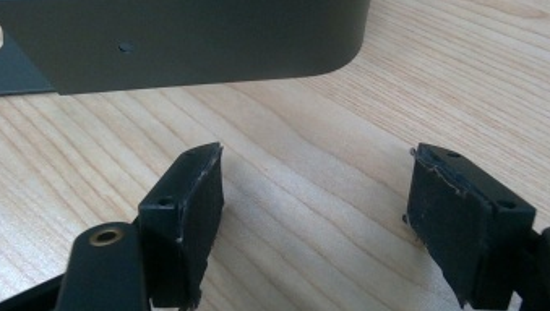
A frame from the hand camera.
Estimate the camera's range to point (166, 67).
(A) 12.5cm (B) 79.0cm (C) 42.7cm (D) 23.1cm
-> (A) 12.5cm
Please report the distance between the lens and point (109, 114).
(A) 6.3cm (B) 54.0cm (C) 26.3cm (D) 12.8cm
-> (D) 12.8cm
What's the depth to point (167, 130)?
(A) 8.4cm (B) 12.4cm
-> (B) 12.4cm
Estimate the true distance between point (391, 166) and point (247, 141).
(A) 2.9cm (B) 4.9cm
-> (B) 4.9cm
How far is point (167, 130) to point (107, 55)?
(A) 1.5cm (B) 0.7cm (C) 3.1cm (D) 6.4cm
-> (C) 3.1cm
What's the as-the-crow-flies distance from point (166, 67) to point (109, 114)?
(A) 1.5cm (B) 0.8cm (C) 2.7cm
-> (C) 2.7cm
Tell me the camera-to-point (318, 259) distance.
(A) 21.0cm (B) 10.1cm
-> (B) 10.1cm
